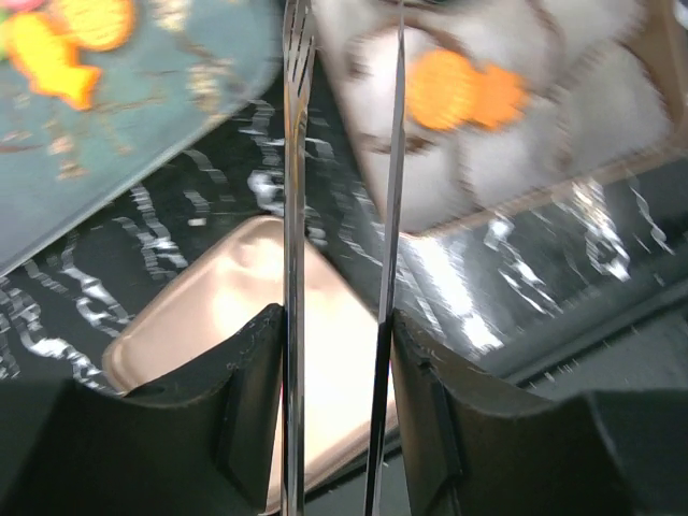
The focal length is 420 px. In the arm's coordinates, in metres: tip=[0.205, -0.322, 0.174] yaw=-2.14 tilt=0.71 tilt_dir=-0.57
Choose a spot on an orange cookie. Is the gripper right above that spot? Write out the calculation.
Orange cookie: pixel (99, 24)
Going straight down, the gripper lands at: (343, 253)
Offset right in the picture ≈ -0.158 m
Offset up in the picture ≈ 0.151 m
Picture right, in the arm's axes = (cos(yaw), sin(yaw)) = (cos(-2.14), sin(-2.14)) = (-0.539, -0.842)
Picture up, in the arm's axes = (-sin(yaw), cos(yaw)) = (0.842, -0.539)
Move = offset right · picture right + offset up · picture up = -0.158 · (-0.539, -0.842) + 0.151 · (0.842, -0.539) = (0.212, 0.052) m
New position = tip + move = (0.205, -0.322) + (0.212, 0.052) = (0.417, -0.270) m
Distance to move = √(0.212² + 0.052²) = 0.218 m
Lined up (within 0.02 m)? 0.218 ≥ 0.02, so no
